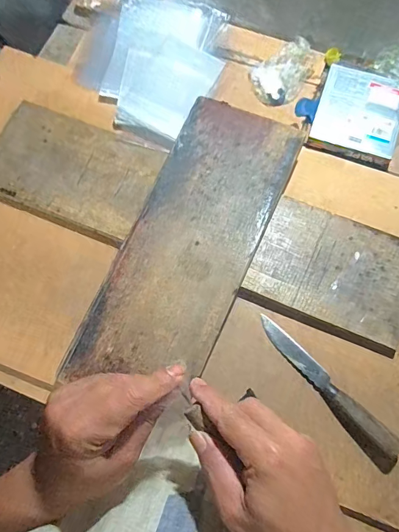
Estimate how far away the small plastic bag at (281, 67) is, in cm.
66.0
